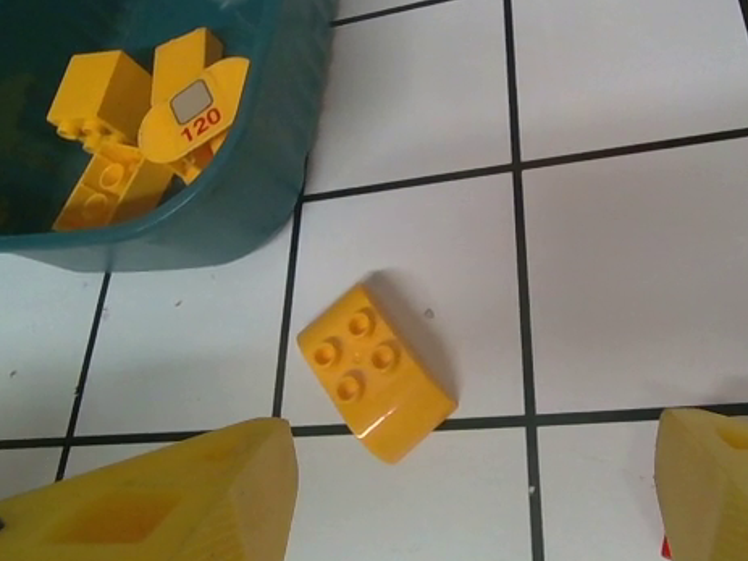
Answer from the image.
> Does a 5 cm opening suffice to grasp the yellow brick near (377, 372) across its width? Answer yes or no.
Yes.
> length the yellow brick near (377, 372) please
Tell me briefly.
5.8 cm or so.
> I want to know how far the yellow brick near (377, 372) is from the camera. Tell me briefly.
Around 22.1 cm.
